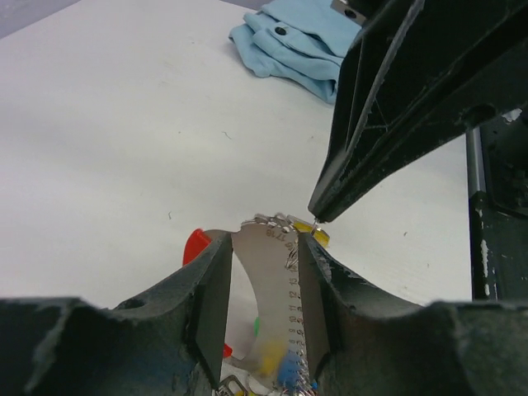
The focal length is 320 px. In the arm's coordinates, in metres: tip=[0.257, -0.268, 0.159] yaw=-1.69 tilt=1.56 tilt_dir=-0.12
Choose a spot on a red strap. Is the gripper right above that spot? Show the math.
Red strap: at (199, 241)
Where the gripper would land: (257, 296)
Error right in the image ≈ -0.036 m
Error up in the image ≈ 0.021 m
Image right, in the arm's axes = (cos(yaw), sin(yaw)) = (cos(-1.69), sin(-1.69)) = (-0.119, -0.993)
Image up, in the arm's axes = (-sin(yaw), cos(yaw)) = (0.993, -0.119)
Move = error right * image right + error up * image up = -0.036 * (-0.119, -0.993) + 0.021 * (0.993, -0.119) = (0.025, 0.033) m
Target = tip + move = (0.257, -0.268) + (0.025, 0.033) = (0.282, -0.235) m
Length of the move = sqrt(0.025^2 + 0.033^2) = 0.041 m
Lined up (within 0.02 m)? 0.041 >= 0.02, so no
